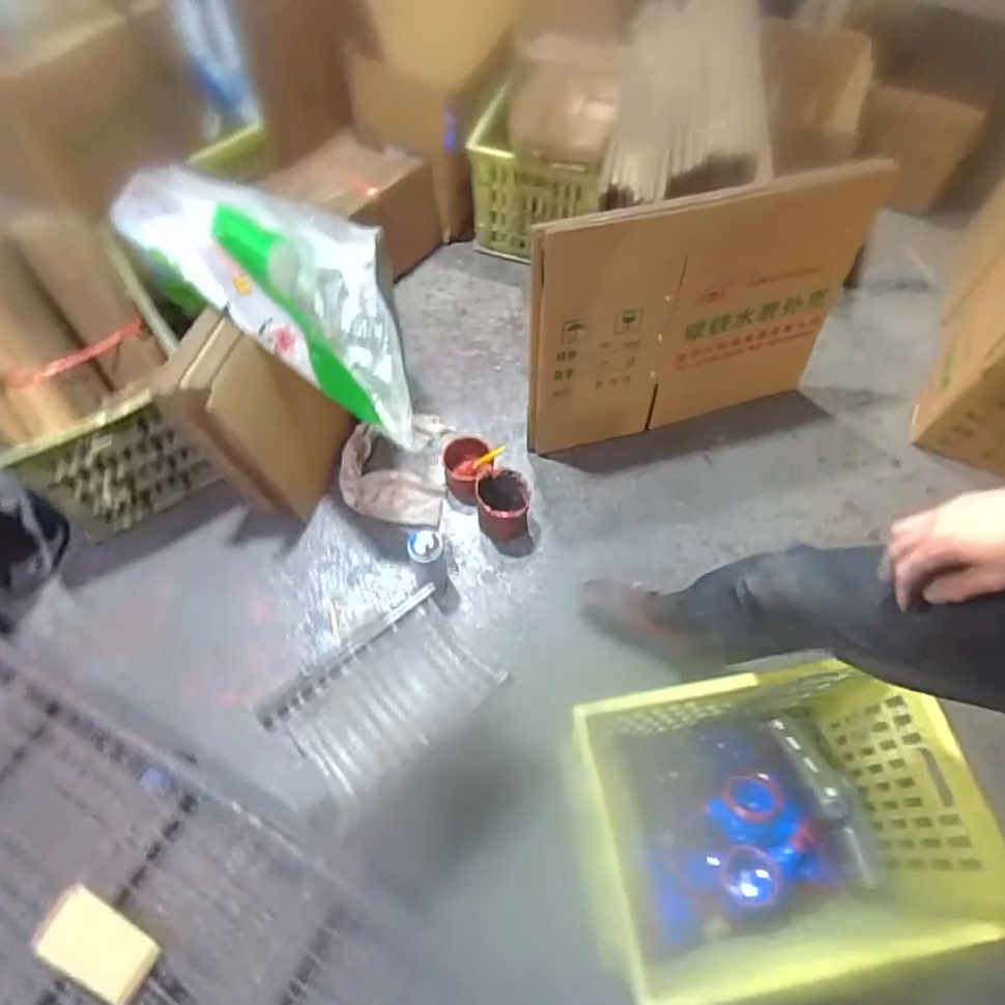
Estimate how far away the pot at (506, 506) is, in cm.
128.4
